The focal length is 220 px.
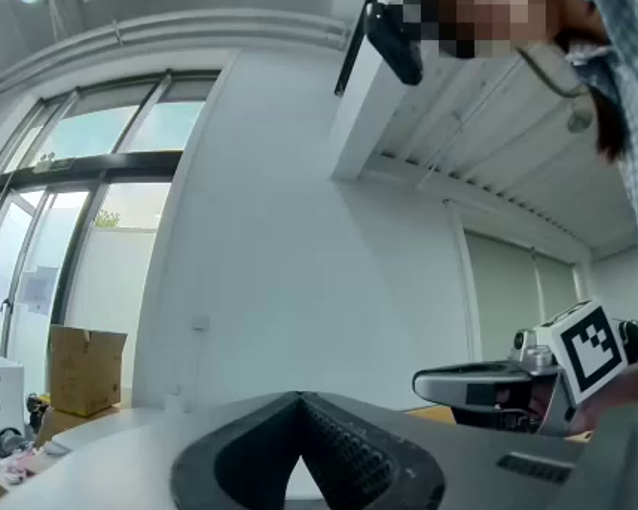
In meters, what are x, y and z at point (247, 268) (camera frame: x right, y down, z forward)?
(-0.429, 0.076, 1.306)

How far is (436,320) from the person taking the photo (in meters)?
1.51

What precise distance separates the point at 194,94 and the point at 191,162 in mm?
1768

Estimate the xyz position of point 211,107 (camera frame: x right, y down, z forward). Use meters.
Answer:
(-0.940, -1.392, 1.778)

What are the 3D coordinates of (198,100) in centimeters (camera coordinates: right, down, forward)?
(-142.4, -198.0, 232.2)

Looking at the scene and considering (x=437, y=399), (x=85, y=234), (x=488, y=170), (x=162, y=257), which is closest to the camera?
(x=437, y=399)

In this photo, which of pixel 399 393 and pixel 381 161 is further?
pixel 381 161

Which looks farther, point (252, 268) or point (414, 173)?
point (414, 173)

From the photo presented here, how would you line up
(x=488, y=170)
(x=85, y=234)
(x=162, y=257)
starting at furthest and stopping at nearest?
(x=488, y=170) → (x=85, y=234) → (x=162, y=257)

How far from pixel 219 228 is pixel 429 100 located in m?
1.66

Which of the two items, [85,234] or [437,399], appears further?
[85,234]

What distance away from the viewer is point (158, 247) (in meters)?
1.20

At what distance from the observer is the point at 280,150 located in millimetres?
1721

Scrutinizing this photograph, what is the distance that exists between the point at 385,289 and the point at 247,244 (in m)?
0.95

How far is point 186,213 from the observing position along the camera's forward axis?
1343 millimetres

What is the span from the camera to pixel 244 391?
1.04 metres

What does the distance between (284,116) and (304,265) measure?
143.7cm

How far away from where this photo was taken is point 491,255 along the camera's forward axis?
219.7 cm

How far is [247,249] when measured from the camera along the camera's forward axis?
53.22 inches

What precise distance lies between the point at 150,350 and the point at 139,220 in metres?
1.19

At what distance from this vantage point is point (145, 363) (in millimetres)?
933

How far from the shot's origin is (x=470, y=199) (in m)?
1.95

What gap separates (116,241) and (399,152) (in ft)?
8.15
